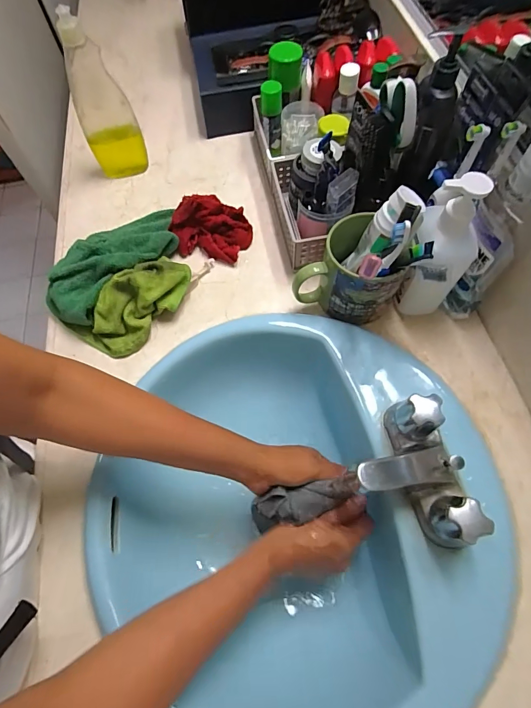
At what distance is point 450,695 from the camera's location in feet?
1.141

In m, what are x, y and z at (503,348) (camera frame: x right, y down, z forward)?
(0.307, -0.009, 0.505)

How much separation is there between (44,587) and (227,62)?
88.5cm

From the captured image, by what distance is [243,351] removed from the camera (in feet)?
1.695

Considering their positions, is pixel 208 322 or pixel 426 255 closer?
pixel 426 255

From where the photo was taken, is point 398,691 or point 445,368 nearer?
point 398,691

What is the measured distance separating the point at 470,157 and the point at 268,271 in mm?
286

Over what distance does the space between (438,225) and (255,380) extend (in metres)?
0.291

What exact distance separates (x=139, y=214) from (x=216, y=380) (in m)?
0.330

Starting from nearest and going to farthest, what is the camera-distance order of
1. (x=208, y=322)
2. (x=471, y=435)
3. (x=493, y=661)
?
(x=493, y=661), (x=471, y=435), (x=208, y=322)

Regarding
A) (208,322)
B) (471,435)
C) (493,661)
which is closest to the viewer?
(493,661)

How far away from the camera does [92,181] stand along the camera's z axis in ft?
2.200

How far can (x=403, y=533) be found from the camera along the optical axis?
40.1 cm

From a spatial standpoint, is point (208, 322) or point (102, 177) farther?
point (102, 177)

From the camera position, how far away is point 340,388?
0.505m

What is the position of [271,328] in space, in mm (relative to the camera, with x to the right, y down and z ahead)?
(7, -37, 511)

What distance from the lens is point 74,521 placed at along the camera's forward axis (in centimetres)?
42.6

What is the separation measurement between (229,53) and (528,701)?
102.0 centimetres

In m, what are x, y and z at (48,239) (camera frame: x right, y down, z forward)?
(-1.149, -0.607, 1.899)

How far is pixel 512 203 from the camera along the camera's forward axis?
1.279ft

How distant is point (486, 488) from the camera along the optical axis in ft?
1.429

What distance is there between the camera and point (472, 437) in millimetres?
461

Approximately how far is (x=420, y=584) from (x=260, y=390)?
0.273m
